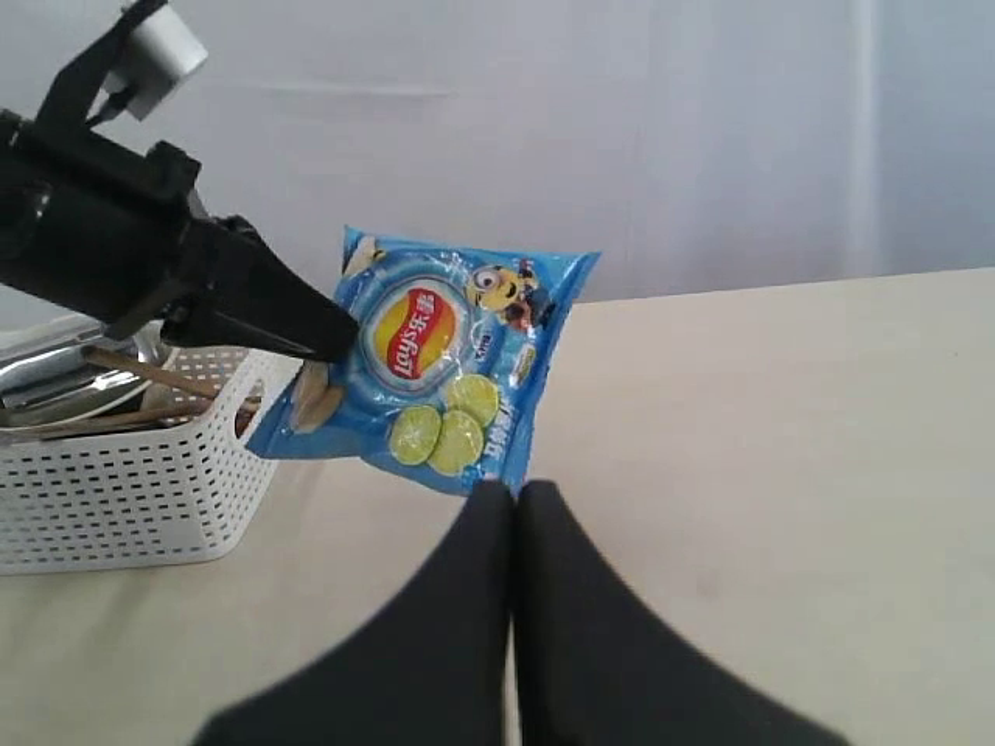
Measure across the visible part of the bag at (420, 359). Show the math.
Actual size ~ 9.4 cm
Endpoints: (398, 474), (443, 247)
Size in the image = sqrt((443 - 398)**2 + (474 - 247)**2) = 231 px
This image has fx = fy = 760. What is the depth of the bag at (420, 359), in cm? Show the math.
Distance = focal length * actual size / size in the image = 760 * 9.4 / 231 = 30.9 cm
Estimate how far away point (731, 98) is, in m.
0.748
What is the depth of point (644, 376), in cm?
57.8
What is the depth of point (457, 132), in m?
0.758
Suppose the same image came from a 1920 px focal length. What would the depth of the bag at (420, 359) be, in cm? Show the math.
Distance = focal length * actual size / size in the image = 1920 * 9.4 / 231 = 78.1 cm
